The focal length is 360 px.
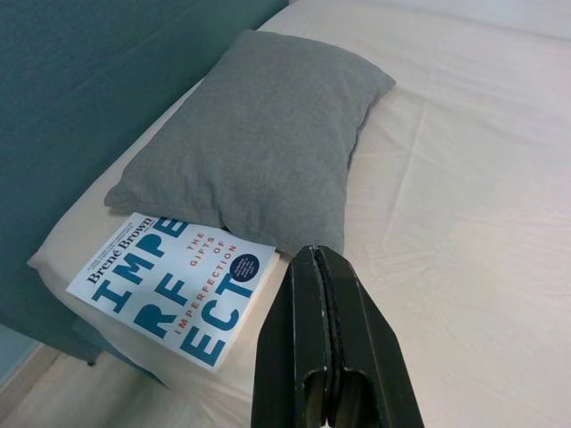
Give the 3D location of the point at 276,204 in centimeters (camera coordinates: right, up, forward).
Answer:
(-0.9, 0.7, 37.3)

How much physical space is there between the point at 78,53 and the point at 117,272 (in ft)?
0.896

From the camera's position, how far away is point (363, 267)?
0.406 m

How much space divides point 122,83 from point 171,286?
12.33 inches

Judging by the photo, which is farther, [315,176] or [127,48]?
[127,48]

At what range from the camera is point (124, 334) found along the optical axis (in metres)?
0.404

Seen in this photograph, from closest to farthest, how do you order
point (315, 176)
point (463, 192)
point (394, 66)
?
1. point (315, 176)
2. point (463, 192)
3. point (394, 66)

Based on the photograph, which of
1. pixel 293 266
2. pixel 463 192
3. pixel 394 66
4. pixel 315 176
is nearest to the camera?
pixel 293 266

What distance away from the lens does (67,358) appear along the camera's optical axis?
2.545 feet

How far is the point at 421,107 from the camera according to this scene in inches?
23.18

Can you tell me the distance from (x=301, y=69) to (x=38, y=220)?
40.4 centimetres

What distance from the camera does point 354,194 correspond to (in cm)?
47.0

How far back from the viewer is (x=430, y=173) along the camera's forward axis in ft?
1.619

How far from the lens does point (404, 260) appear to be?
1.345 feet

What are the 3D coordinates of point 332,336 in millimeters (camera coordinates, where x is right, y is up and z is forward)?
(9, -25, 72)

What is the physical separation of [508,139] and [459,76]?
17.5 centimetres

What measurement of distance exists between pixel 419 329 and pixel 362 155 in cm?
25.3

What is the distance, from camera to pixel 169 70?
59.6 centimetres

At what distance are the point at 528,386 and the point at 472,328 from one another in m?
0.063

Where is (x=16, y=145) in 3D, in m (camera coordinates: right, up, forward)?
(-0.311, 0.076, 0.419)

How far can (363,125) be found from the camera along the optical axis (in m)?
0.552

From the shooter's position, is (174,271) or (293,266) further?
(174,271)

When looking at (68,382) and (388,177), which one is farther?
(68,382)
